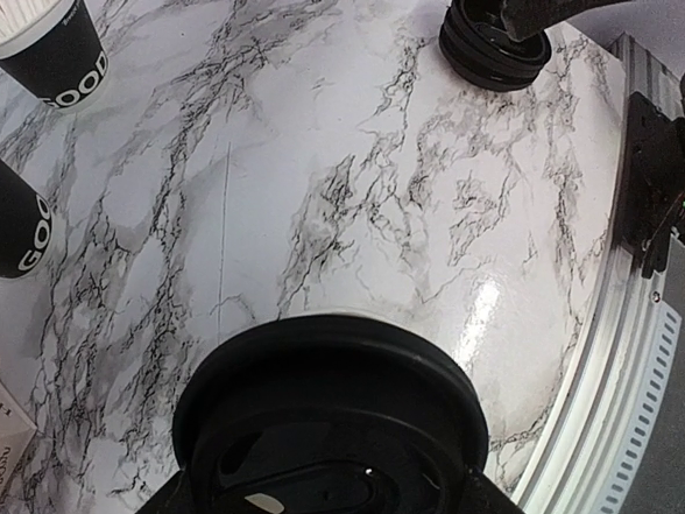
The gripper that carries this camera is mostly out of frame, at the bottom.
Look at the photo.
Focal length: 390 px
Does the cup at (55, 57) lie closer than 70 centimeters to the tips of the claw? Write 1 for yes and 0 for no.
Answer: 1
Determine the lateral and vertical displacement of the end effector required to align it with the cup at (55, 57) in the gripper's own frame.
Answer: 18.4 centimeters left and 14.9 centimeters up
